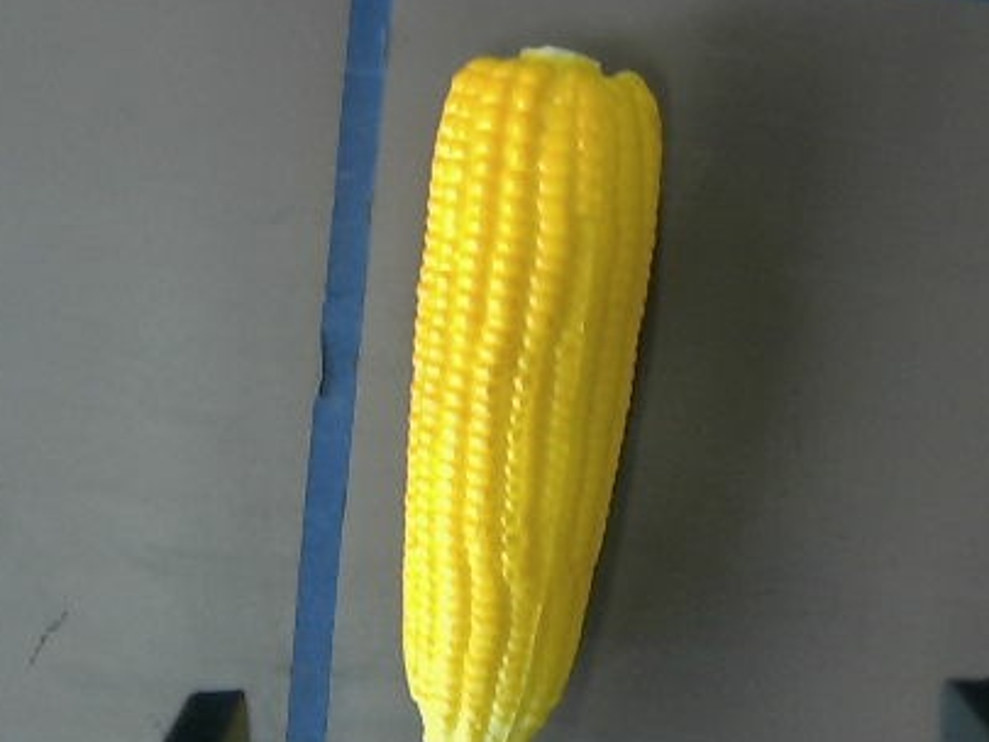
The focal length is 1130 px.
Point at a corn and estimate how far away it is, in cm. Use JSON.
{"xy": [528, 425], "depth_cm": 24.5}
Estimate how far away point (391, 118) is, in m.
0.277
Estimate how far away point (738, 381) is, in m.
0.284
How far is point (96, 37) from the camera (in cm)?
27.5
